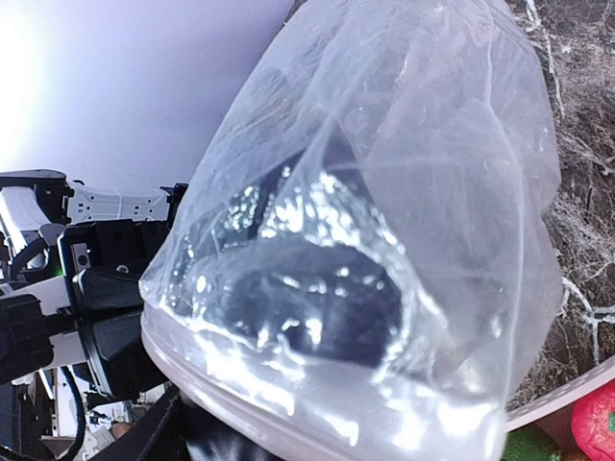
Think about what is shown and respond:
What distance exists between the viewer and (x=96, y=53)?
53.2 cm

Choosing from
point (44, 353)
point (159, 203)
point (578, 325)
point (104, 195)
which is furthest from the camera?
point (159, 203)

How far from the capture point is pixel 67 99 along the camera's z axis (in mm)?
568

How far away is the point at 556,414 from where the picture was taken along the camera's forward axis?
15.4cm

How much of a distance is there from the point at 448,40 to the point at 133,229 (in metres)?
0.287

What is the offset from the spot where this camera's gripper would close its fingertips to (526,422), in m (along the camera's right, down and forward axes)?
(0.121, 0.050, 0.032)

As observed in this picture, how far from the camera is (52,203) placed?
0.405m

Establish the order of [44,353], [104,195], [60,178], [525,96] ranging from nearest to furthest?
1. [44,353]
2. [525,96]
3. [60,178]
4. [104,195]

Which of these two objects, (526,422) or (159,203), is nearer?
(526,422)

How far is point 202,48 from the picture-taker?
2.037 feet

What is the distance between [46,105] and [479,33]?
0.802 metres

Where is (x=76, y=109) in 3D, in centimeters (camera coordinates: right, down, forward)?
(-50.3, -27.4, 59.4)

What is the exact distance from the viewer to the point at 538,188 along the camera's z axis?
20.2cm

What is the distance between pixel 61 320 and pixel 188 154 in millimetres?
718

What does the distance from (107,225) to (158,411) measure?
0.465 ft

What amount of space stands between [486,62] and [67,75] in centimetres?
75.2

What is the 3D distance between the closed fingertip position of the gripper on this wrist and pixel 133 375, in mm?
109

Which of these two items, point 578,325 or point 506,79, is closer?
point 578,325

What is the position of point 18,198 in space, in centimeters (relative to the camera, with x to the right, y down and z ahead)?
(-37.9, -4.5, 33.3)

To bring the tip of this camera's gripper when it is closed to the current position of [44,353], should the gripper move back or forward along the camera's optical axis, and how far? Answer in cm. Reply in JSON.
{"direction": "forward", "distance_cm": 1.9}

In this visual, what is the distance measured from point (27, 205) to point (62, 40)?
408mm

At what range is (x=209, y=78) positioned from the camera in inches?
26.67

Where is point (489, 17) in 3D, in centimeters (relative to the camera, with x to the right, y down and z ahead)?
(17.9, -20.0, 22.8)

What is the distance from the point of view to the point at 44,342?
0.374 ft

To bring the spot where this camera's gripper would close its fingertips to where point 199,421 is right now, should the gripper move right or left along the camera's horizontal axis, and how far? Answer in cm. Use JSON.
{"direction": "left", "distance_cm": 2.5}

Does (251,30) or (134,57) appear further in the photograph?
(251,30)

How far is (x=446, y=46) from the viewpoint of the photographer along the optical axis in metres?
0.230
